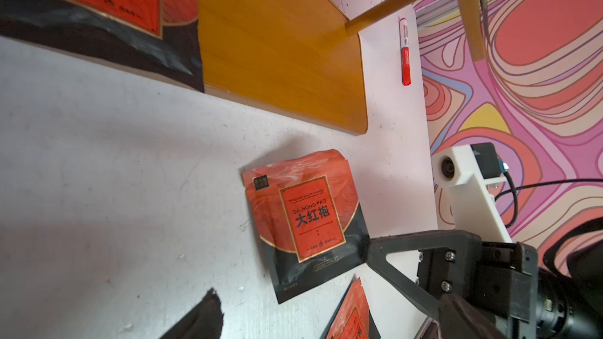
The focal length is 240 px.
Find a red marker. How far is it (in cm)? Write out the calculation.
Position in the image: (402, 21)
Endpoints: (403, 18), (406, 85)
Span in the image = sqrt((406 - 403)**2 + (85 - 18)**2) = 67 px
Physical span ~ 14.7 cm
Depth = focal length * physical span / span in the image = 240 * 14.7 / 67 = 52.7 cm
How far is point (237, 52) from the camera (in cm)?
15.6
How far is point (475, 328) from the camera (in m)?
0.07
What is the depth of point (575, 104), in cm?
51.4
